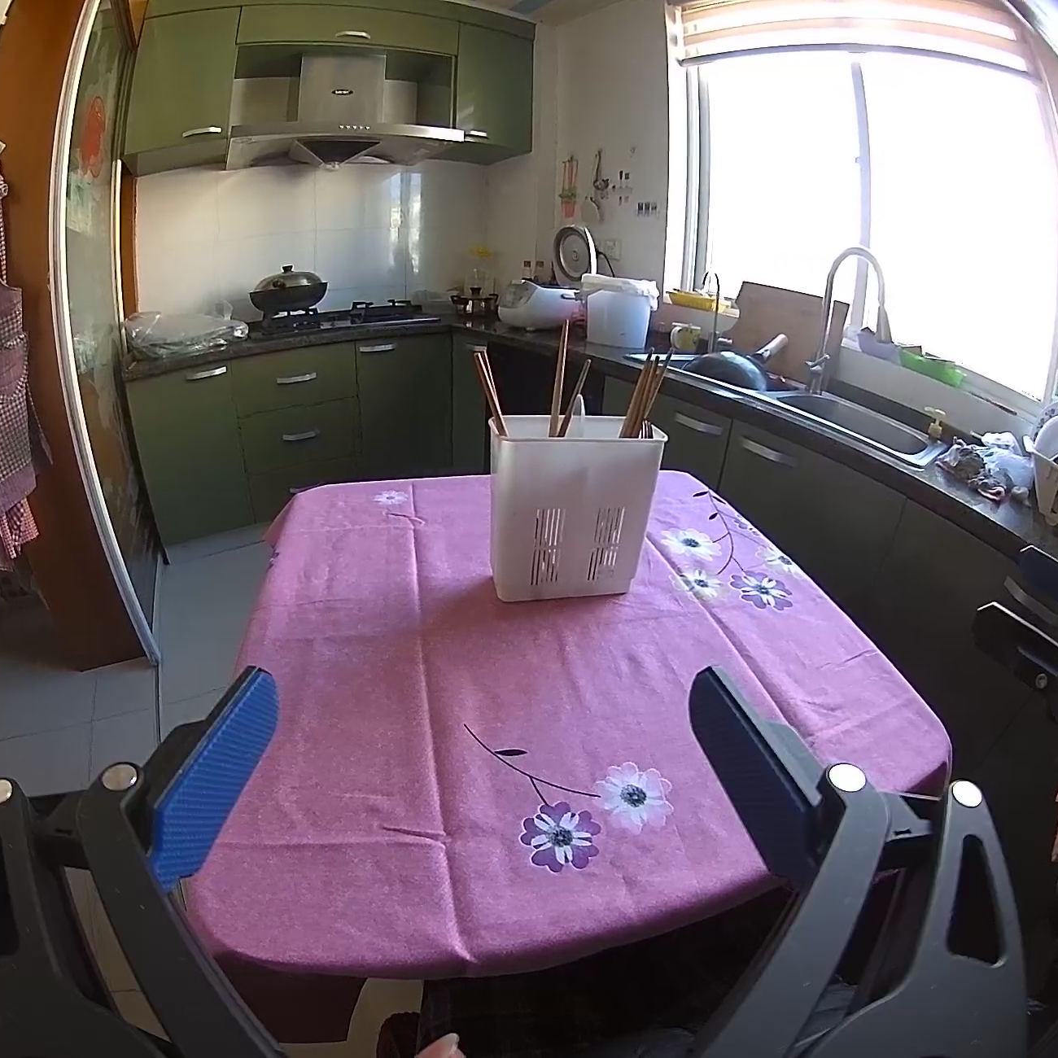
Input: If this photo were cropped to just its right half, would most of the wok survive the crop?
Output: No.
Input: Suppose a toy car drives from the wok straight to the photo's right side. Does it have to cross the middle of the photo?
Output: Yes.
